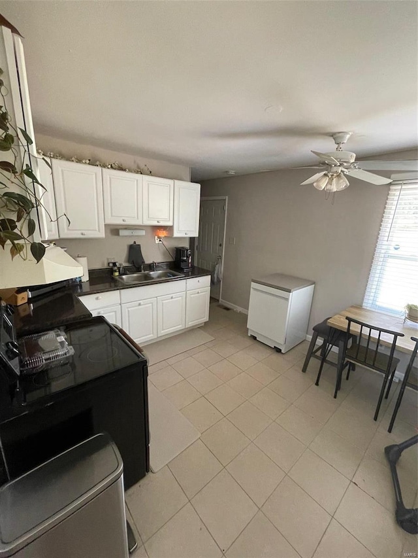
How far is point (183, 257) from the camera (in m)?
3.352
